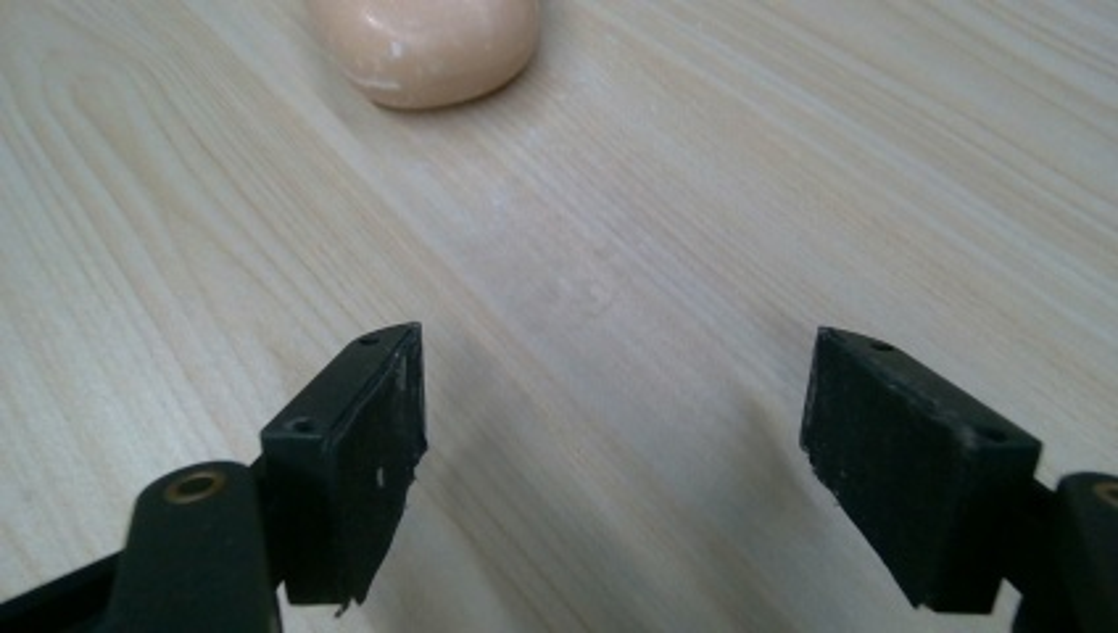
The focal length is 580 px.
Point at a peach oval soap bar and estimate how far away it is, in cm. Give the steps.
Location: (431, 46)
Opposite edges: (330, 55), (533, 55)
Size in the image = 533 − 330 = 203 px
Physical size ≈ 4.8 cm
Depth = focal length × physical size / size in the image = 580 × 4.8 / 203 = 13.7 cm
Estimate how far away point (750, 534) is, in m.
0.11
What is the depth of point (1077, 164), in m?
0.14
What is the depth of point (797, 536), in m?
0.11
